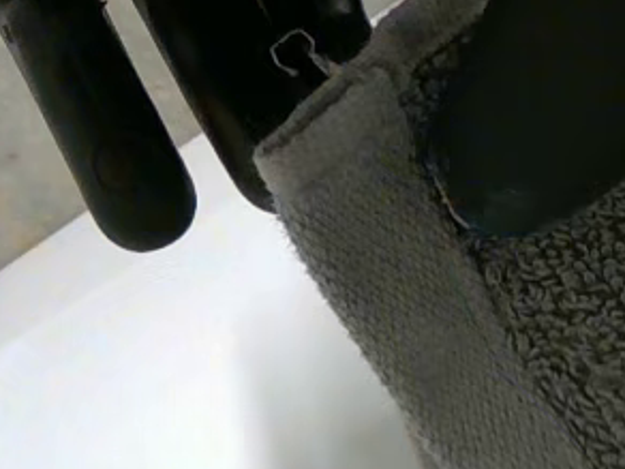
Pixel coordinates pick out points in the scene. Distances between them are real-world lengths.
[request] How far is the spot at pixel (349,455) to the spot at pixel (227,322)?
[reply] 11.0 centimeters
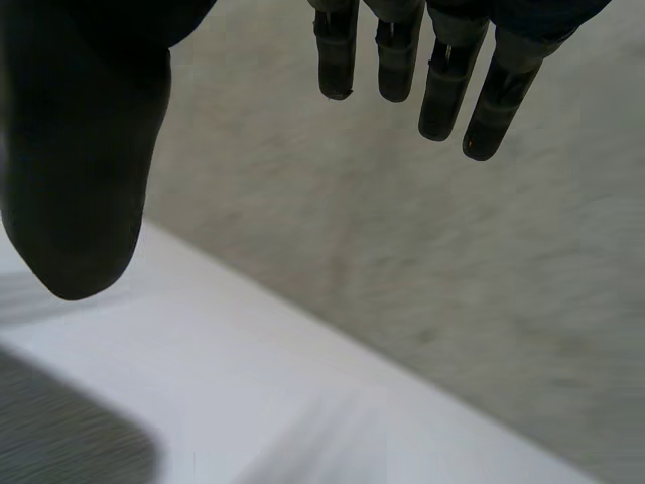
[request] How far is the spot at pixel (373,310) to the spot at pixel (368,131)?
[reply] 30.9 centimeters
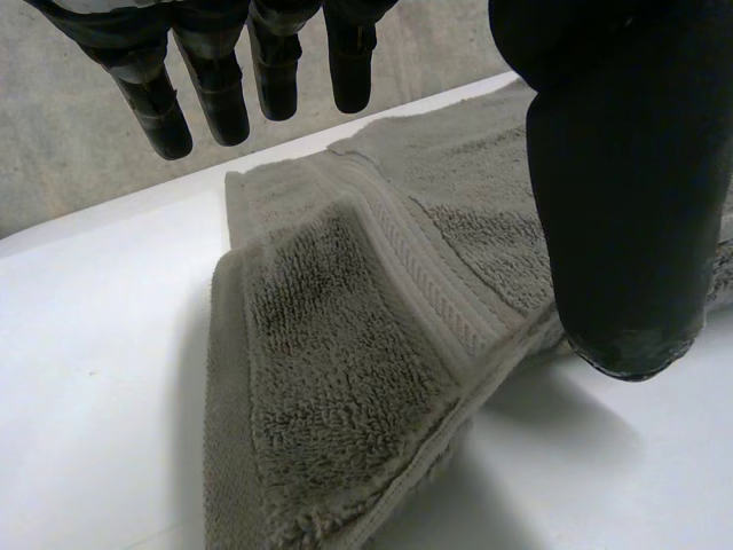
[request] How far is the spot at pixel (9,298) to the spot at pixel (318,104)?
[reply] 42.1 centimeters
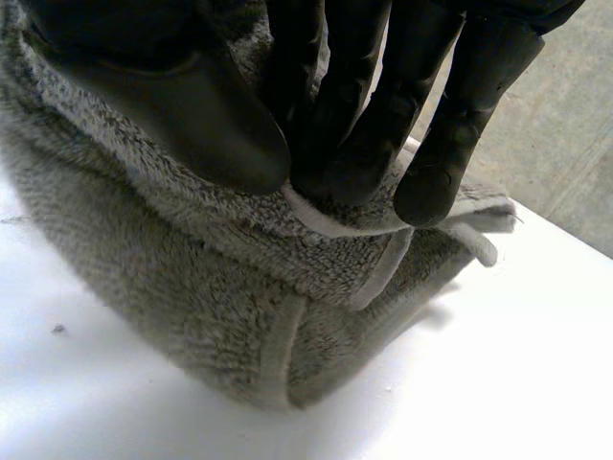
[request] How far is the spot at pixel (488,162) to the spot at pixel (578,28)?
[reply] 22.8 centimeters
